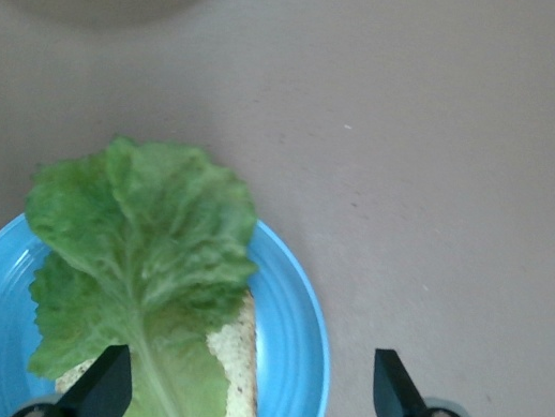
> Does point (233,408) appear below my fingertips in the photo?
Yes.
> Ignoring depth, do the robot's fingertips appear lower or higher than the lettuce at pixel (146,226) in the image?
Lower.
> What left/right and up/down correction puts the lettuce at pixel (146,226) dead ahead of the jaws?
0.053 m to the left, 0.047 m up.
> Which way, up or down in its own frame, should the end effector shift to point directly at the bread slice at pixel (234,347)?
Down.
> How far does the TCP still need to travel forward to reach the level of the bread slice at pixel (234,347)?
0.054 m.
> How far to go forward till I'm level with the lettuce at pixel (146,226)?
0.036 m.
